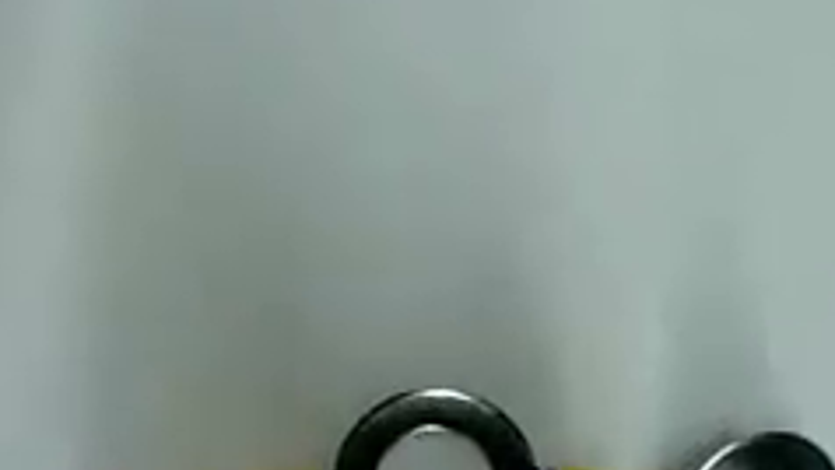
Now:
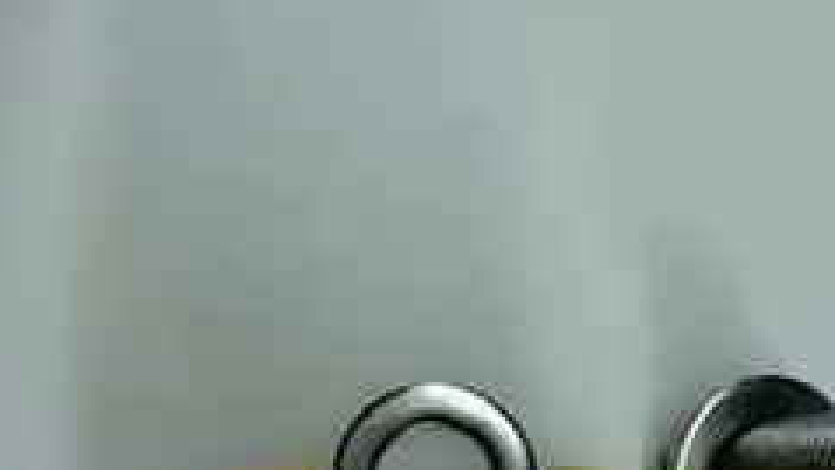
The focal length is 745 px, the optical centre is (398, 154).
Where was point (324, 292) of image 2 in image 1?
[337, 295]
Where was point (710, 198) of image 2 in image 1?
[747, 224]
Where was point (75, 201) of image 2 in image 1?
[78, 175]
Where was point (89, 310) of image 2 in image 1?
[91, 294]
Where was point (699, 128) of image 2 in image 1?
[746, 146]
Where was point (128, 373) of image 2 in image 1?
[130, 363]
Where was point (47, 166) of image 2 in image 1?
[49, 133]
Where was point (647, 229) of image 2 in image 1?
[678, 253]
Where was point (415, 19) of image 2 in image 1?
out of view
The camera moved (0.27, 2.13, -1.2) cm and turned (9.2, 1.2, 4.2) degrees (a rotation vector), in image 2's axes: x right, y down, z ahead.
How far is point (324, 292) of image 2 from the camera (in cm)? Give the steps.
Same point in image 1: (337, 295)
Lens distortion: small
With the camera's turn undone = (337, 295) rotated by (-9.2, -1.2, -4.2) degrees = (334, 429)
Parallax in y = 429 − 292 = 137 px
Pixels from centre = 429 − 154 = 275 px
Depth = (focal length × move down − pixels from centre × move ahead) / parallax = (745 × 2.13 − 275 × (-1.2)) / 137 = (1586.85 − (-330)) / 137 = 1916.85 / 137 = 14.0 cm
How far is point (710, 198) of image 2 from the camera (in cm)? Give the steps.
Same point in image 1: (747, 224)
Lens distortion: too large to triangulate
Depth ≈ 14.4 cm
